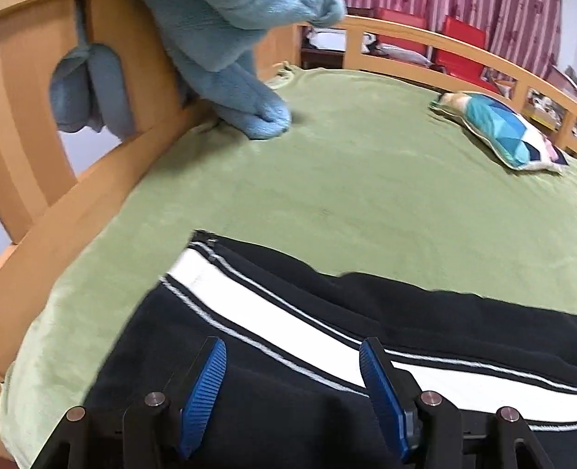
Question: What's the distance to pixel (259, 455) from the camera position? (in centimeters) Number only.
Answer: 11.7

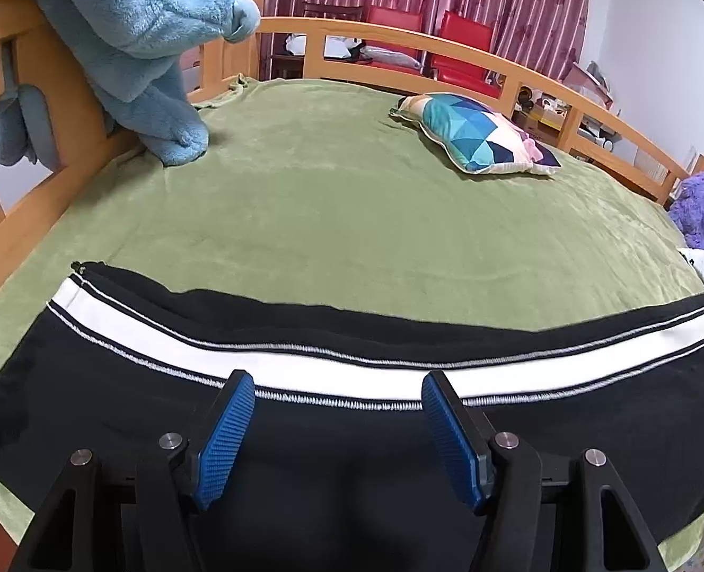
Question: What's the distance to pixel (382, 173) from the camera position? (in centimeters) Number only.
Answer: 53.3

